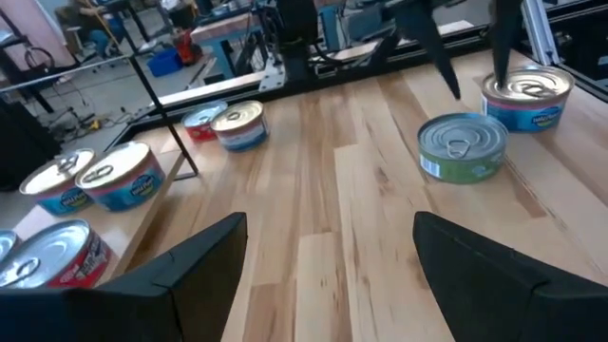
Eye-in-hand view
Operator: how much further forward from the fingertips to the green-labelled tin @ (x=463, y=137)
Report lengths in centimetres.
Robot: About 21.5 centimetres, forward only.
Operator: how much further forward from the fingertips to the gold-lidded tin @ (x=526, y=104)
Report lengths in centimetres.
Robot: 23.4 centimetres along the approach axis.
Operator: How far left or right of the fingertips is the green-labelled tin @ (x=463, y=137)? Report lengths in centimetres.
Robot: My estimate is 15.2 centimetres right.
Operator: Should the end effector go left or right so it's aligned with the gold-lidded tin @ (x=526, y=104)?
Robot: Right, judging by the image.
